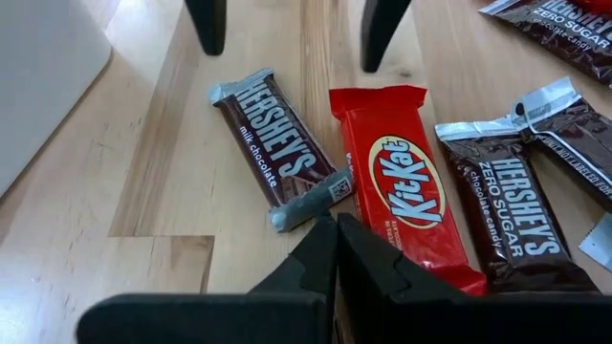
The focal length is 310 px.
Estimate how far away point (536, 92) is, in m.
0.114
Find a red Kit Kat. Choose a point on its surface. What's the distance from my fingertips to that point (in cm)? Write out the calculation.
Where the fingertips would meet: pixel (337, 229), depth ≈ 11.0 cm
Red Kit Kat: pixel (403, 204), depth ≈ 10.1 cm
Forward = object depth - fingertip depth = 10.1 - 11.0 = -0.9 cm
Right of the fingertips ≈ 2.1 cm
Down from the fingertips ≈ -0.9 cm
Straight-line distance = √(forward² + right² + down²) = √((-0.9)² + 2.1² + (-0.9)²) = 2.5 cm
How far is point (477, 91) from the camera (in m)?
0.127
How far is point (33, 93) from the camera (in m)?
0.131
